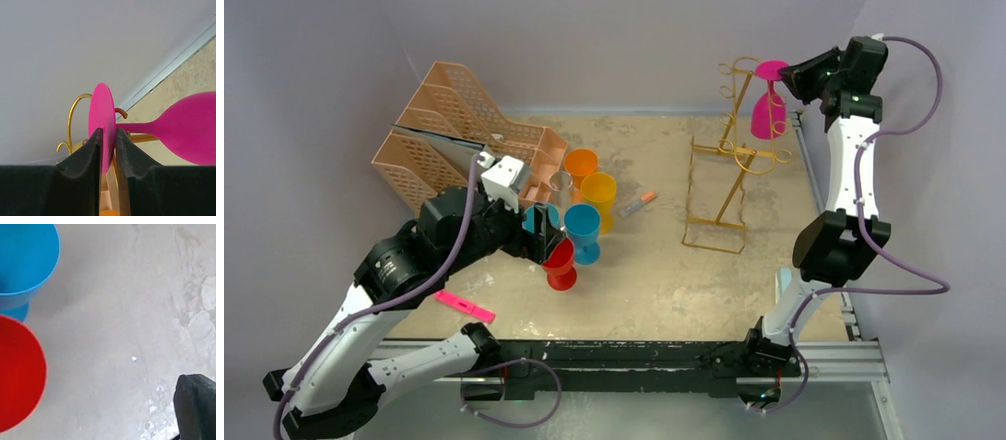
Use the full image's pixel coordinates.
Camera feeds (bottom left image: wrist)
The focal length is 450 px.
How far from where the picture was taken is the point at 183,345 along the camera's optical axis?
1.731 ft

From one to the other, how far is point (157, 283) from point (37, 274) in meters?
0.203

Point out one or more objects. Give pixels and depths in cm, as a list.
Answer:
- blue goblet [1, 253]: 39.4 cm

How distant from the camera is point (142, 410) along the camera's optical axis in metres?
0.499

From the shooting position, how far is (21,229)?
36.3 centimetres

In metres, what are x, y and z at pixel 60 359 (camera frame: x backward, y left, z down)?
(-0.483, 0.053, 0.030)

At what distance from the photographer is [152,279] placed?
0.533 meters

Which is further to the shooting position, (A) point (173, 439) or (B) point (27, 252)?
(A) point (173, 439)

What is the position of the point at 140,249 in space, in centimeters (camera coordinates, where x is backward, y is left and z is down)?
(-53.6, -3.8, -10.0)

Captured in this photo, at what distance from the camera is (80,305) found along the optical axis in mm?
501

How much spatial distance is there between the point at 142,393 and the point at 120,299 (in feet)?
0.359

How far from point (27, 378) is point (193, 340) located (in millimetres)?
251

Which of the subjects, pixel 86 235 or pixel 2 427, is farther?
pixel 86 235

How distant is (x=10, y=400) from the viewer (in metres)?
0.360

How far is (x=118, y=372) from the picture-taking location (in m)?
0.499

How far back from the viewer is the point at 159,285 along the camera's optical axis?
0.533 meters

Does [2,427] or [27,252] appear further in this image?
[27,252]

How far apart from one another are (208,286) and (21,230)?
0.896 ft
